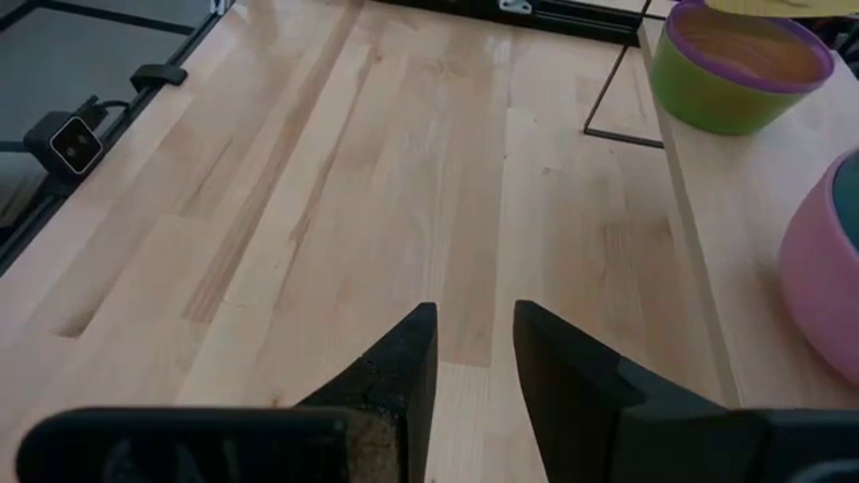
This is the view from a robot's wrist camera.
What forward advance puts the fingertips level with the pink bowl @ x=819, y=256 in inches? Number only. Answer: 3.5
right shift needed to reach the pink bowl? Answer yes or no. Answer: Yes
